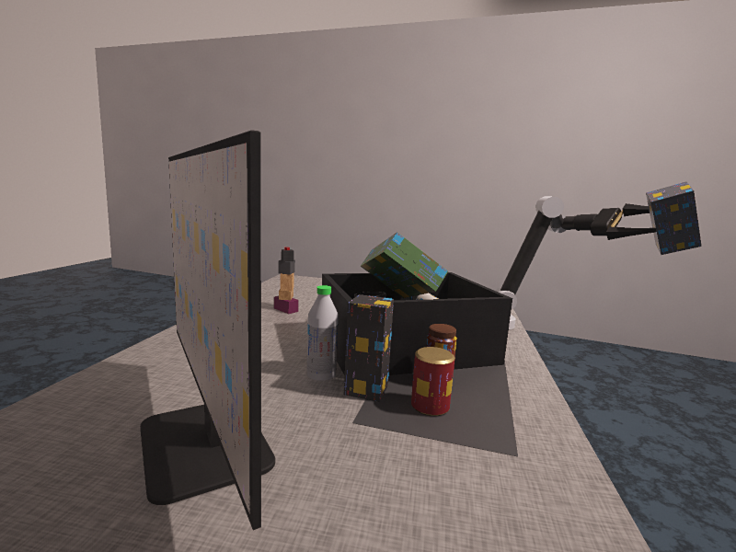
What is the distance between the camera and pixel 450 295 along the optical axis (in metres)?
1.232

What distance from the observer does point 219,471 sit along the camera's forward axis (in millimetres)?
573

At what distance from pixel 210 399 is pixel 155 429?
0.644 feet

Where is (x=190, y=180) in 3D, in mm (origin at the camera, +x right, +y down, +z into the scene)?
(-245, -132, 567)

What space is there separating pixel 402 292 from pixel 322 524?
0.699 metres

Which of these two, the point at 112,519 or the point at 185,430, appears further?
the point at 185,430

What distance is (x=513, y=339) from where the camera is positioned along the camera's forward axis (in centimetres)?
119.0

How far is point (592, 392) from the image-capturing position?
8.107 feet

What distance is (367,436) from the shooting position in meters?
0.689

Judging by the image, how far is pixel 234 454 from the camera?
43.3 cm

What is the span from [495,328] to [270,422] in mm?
557

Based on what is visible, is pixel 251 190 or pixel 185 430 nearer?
pixel 251 190

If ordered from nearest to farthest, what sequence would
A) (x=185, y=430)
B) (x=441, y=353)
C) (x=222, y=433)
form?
(x=222, y=433), (x=185, y=430), (x=441, y=353)

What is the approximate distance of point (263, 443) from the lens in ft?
2.095

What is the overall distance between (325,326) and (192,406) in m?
0.287

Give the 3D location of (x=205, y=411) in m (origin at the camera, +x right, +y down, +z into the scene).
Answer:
(-0.258, 0.216, 0.651)

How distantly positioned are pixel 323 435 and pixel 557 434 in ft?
1.348

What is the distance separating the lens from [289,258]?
1.303m

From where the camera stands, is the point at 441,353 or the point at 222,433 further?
the point at 441,353

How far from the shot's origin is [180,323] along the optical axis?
0.784 metres

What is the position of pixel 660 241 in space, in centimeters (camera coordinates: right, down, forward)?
(84.4, -10.0, 118.4)

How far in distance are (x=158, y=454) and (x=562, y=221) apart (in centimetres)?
131.2

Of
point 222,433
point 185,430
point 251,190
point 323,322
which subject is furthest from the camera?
point 323,322
